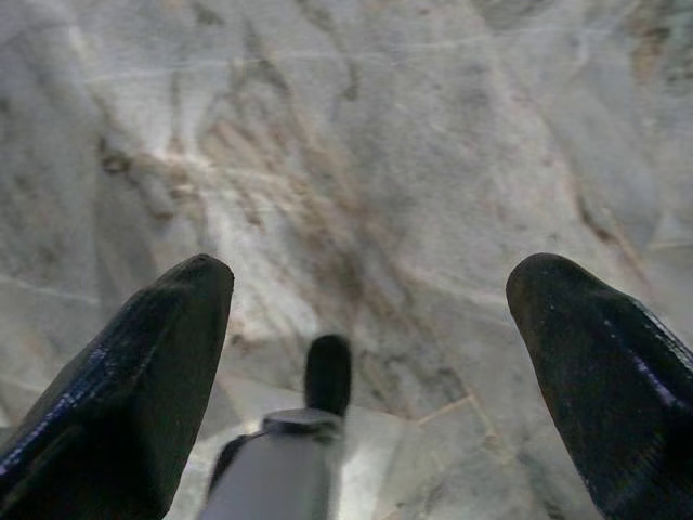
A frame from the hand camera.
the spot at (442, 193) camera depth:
26.5 inches
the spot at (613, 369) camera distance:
2.6 inches
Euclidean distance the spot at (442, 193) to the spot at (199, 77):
16.6 inches
